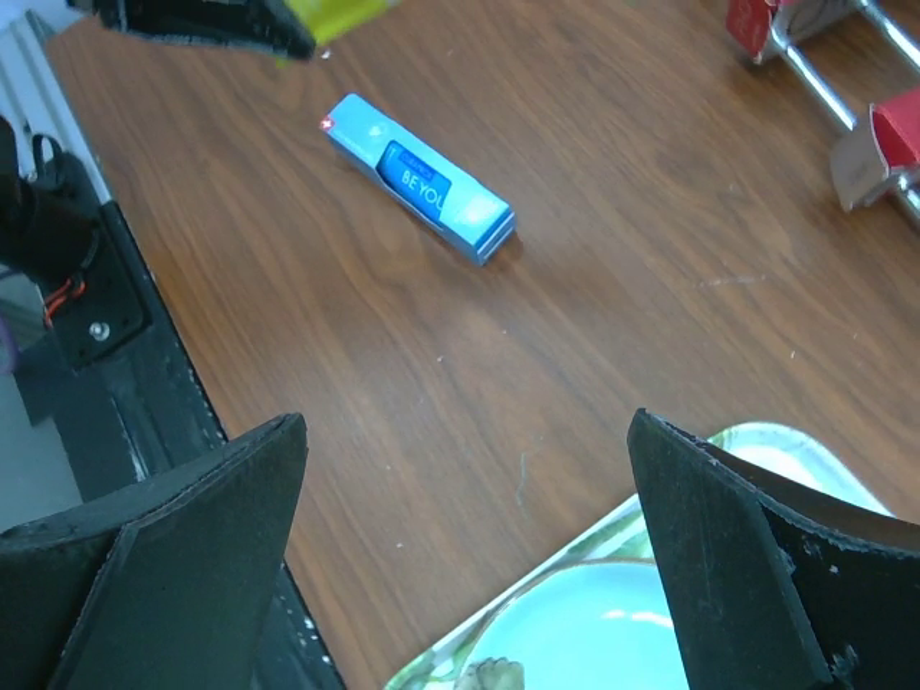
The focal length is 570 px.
The approach-axis offset between the TCP and the light blue toothpaste box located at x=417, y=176 is 26.5 centimetres.
The left/right gap between the gripper fingers and the light blue toothpaste box measures 3.7 centimetres left.
